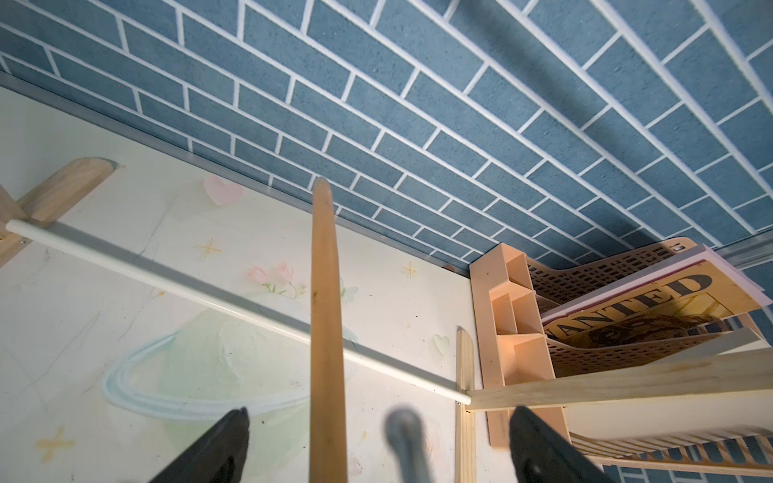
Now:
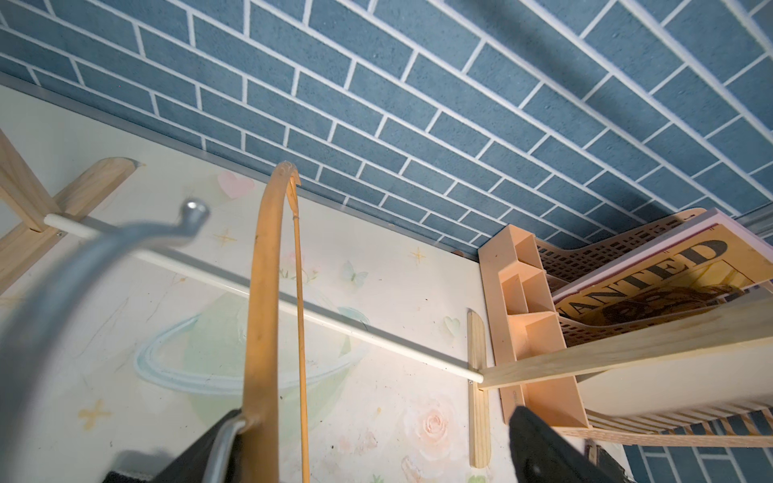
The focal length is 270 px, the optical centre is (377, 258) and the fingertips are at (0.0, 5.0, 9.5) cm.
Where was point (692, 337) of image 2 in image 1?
[682, 381]
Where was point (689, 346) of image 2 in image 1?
[679, 390]
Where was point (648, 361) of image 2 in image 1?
[637, 400]
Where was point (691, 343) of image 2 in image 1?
[681, 387]
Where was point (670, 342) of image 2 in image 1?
[660, 384]
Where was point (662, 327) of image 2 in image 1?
[651, 368]
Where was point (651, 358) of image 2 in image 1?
[641, 398]
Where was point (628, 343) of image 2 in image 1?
[617, 380]
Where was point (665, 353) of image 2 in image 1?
[655, 395]
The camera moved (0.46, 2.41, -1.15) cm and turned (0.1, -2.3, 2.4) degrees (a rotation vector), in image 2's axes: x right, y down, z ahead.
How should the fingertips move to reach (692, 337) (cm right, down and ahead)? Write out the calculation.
Same point in image 1: (682, 381)
Lens distortion: small
Corrected for the turn = (682, 381) rotated by (-0.1, 2.3, -2.4) degrees = (713, 374)
Disparity in y = 374 - 337 = 37 px
Pixels from centre = 374 - 258 = 116 px
Depth = (focal length · move down - pixels from centre · move ahead) / disparity = (270 · 2.41 - 116 · (-1.15)) / 37 = (650.7 - (-133.4)) / 37 = 784.1 / 37 = 21.2 cm
Right of the camera ≈ 24.8 cm
Down from the camera ≈ 5.6 cm
From the fingertips = (right, down, depth) - fingertips = (24.8, 5.6, 21.2) - (0.0, 5.0, 9.5) = (24.8, 0.6, 11.7) cm
Between the fingers? no
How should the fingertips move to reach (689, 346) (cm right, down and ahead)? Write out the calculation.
Same point in image 1: (679, 390)
Lens distortion: small, but non-square pixels can throw off triangulation
Estimated depth ≈ 20.5 cm
Right of the camera ≈ 23.8 cm
Down from the camera ≈ 6.1 cm
From the fingertips = (right, down, depth) - fingertips = (23.8, 6.1, 20.5) - (0.0, 5.0, 9.5) = (23.8, 1.1, 11.0) cm
Between the fingers? no
